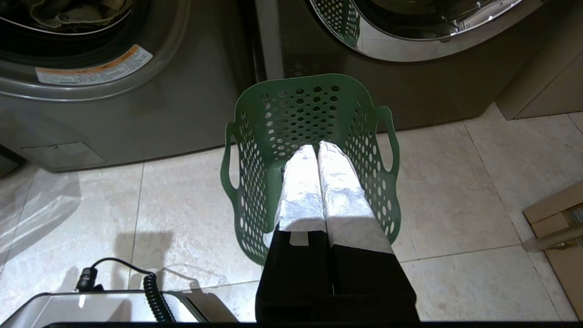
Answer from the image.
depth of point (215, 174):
86.3 centimetres
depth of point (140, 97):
66.0 centimetres
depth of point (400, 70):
67.3 centimetres
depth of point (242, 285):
71.4 centimetres
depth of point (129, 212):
81.4 centimetres
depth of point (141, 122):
73.0 centimetres
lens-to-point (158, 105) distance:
69.0 centimetres
